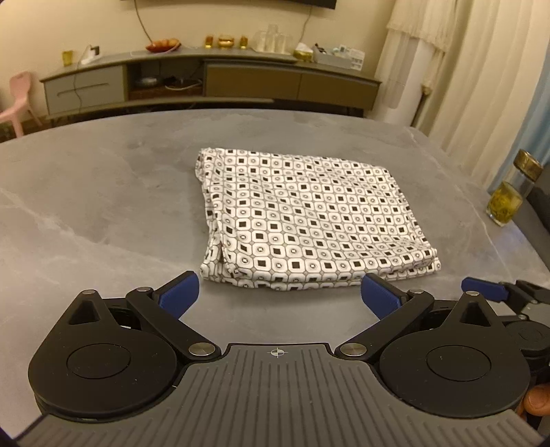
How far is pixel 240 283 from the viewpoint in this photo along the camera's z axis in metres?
0.22

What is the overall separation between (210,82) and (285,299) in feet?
5.03

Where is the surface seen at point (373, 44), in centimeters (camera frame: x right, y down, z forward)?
(80.2, -149.0, 171.8)

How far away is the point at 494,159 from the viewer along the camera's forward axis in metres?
1.26

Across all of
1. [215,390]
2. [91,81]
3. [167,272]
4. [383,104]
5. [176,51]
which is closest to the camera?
[215,390]

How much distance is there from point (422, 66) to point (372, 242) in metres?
1.93

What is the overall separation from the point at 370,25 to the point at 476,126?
3.830 ft

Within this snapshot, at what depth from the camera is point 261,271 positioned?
216 millimetres

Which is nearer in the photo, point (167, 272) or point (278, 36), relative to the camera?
point (167, 272)

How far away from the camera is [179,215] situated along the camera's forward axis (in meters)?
0.28

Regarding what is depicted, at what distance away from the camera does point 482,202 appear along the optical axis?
1.512 feet

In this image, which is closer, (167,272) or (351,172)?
(167,272)

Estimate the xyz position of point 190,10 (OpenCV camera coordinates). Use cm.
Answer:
(-61.8, -144.5, 125.9)

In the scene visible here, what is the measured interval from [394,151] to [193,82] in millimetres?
1464

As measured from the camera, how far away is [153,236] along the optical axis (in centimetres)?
25.1

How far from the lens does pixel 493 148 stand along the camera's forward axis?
125.2 centimetres

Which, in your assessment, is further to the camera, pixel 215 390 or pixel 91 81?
pixel 91 81

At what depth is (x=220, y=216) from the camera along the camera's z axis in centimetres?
25.0

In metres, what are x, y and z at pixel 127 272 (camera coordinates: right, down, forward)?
(-0.147, 0.051, 0.212)

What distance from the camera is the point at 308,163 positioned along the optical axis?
355 millimetres

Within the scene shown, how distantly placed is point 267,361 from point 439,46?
2.20m

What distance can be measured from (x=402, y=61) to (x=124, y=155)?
194.5 cm

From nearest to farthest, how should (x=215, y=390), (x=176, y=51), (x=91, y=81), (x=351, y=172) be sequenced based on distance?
1. (x=215, y=390)
2. (x=351, y=172)
3. (x=91, y=81)
4. (x=176, y=51)
